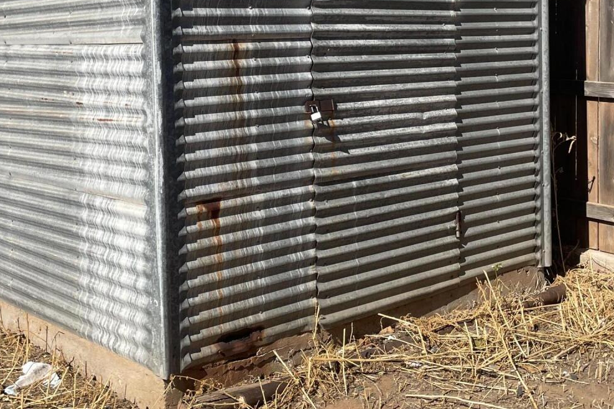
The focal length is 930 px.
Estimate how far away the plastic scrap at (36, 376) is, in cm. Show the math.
Edges: (4, 388), (61, 379)
Actual size ≈ 23.3 cm
Size in the image = sqrt((61 - 4)^2 + (388 - 379)^2) = 58 px
Distance = focal length * actual size / size in the image = 930 * 23.3 / 58 = 373.6 cm
